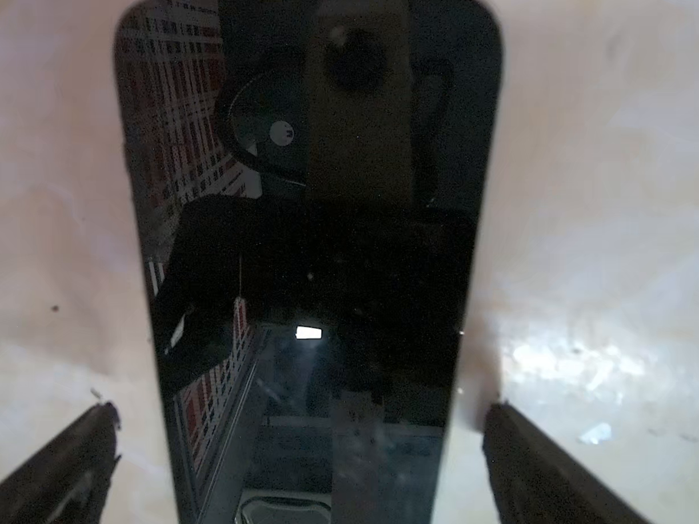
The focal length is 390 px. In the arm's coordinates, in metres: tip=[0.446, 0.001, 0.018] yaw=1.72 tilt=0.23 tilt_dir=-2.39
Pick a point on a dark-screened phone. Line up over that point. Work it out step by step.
Dark-screened phone: at (308, 226)
Spot straight below the gripper: (300, 402)
Offset right in the picture ≈ 0.001 m
Offset up in the picture ≈ 0.046 m
Picture right, in the arm's axes = (cos(yaw), sin(yaw)) = (cos(1.72), sin(1.72)) = (-0.149, 0.989)
Picture up, in the arm's axes = (-sin(yaw), cos(yaw)) = (-0.989, -0.149)
Move = offset right · picture right + offset up · picture up = 0.001 · (-0.149, 0.989) + 0.046 · (-0.989, -0.149) = (-0.046, -0.006) m
New position = tip + move = (0.446, 0.001) + (-0.046, -0.006) = (0.400, -0.005) m
Distance to move = √((-0.046)² + (-0.006)²) = 0.046 m
Lined up already (within 0.02 m)? 0.046 ≥ 0.02, so no
